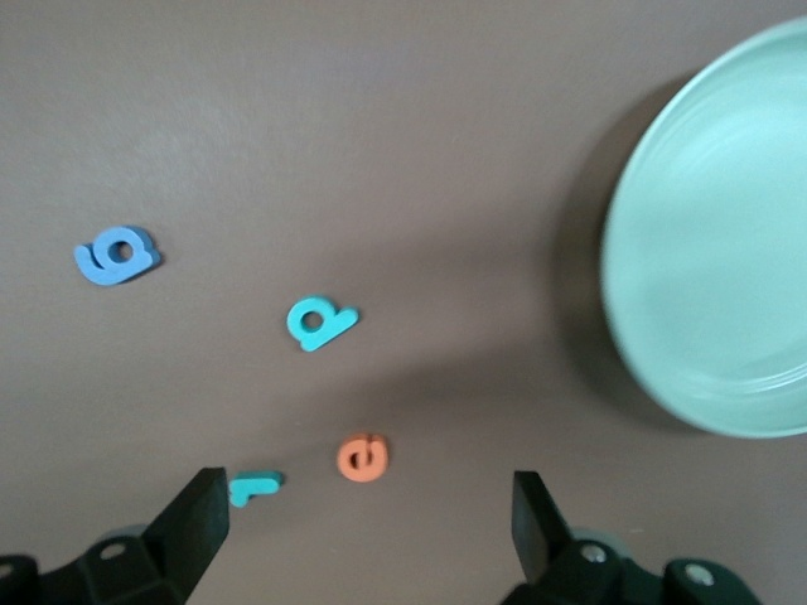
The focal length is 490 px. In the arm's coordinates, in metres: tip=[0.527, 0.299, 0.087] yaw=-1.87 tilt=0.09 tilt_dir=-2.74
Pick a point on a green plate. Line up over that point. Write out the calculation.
Green plate: pixel (704, 238)
Going straight down, the gripper lands at: (374, 383)
Offset right in the picture ≈ 0.172 m
Offset up in the picture ≈ 0.074 m
Picture right, in the arm's axes = (cos(yaw), sin(yaw)) = (cos(-1.87), sin(-1.87)) = (-0.295, -0.956)
Picture up, in the arm's axes = (-sin(yaw), cos(yaw)) = (0.956, -0.295)
Move = offset right · picture right + offset up · picture up = 0.172 · (-0.295, -0.956) + 0.074 · (0.956, -0.295) = (0.020, -0.186) m
New position = tip + move = (0.527, 0.299) + (0.020, -0.186) = (0.547, 0.113) m
Length of the move = √(0.020² + (-0.186)²) = 0.187 m
Lined up to begin with (within 0.02 m)? 0.187 ≥ 0.02, so no
